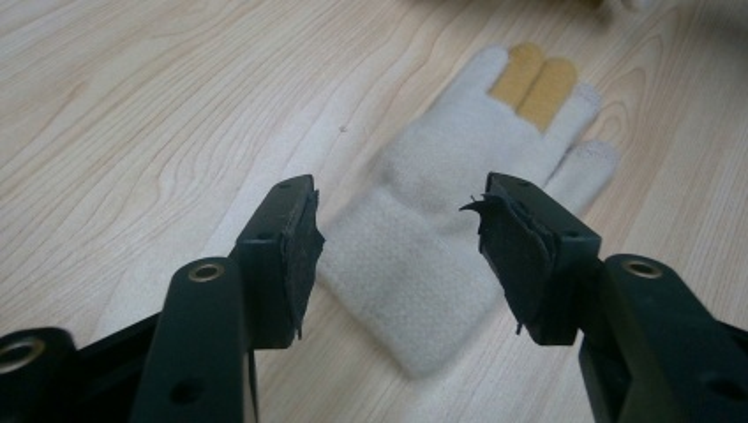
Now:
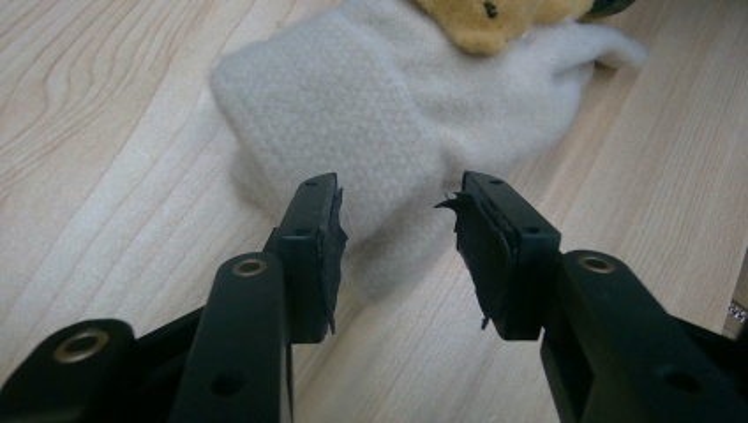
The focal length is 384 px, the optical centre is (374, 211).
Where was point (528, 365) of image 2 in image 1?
out of view
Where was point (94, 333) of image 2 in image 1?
on the gripper
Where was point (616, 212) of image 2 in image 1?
hidden
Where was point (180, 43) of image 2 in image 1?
[263, 144]
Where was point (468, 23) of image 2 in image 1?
moved
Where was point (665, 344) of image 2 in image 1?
on the gripper
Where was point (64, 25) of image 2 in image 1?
[175, 131]
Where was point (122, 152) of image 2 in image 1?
[213, 236]
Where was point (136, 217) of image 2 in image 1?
hidden
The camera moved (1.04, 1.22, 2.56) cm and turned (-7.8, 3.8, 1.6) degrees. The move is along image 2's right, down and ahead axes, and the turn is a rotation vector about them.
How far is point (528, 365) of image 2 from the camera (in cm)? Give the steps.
In image 1: out of view, so can't triangulate
Depth ≈ 14.5 cm
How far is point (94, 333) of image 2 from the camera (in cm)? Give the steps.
In image 1: it moves with the camera, so can't triangulate
Depth ≈ 5.9 cm
